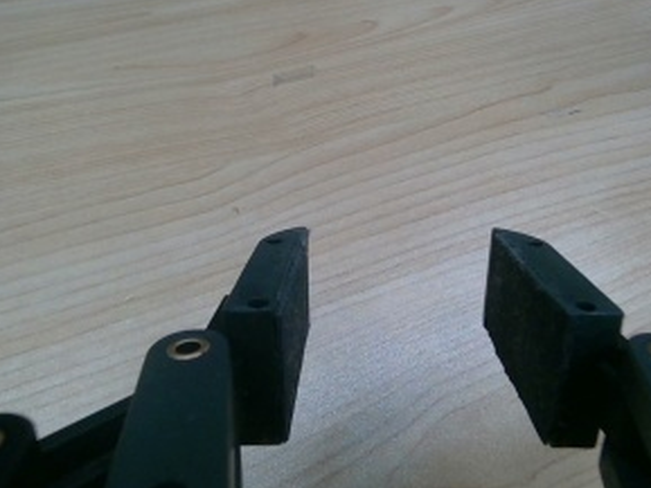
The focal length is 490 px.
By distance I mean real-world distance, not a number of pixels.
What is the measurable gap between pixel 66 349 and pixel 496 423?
0.165 m

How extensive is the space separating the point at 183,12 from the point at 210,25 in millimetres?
26

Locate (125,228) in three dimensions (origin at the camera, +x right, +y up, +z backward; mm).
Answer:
(-93, 7, -233)

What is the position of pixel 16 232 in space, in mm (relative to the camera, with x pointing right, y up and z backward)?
(-132, 5, -216)

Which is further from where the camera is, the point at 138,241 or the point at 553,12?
the point at 553,12

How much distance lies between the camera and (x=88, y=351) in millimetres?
184

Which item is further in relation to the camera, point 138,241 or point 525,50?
point 525,50

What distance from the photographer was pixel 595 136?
0.913 ft

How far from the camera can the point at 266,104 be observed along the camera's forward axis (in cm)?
29.3

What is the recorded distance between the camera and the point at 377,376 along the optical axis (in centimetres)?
20.0

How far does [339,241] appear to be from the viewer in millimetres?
237

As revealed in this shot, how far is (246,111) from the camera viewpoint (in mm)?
289

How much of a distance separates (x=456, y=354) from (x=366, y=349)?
0.038 metres

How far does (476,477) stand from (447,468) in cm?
1.1

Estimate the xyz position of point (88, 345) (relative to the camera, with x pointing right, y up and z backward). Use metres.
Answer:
(-0.088, -0.038, -0.186)

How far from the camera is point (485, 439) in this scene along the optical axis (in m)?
0.185

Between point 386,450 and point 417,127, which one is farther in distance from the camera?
point 417,127

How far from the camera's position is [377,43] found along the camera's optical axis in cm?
32.8

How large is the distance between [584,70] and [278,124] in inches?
8.14

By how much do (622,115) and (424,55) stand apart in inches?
5.11

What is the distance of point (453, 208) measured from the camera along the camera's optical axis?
24.9 cm
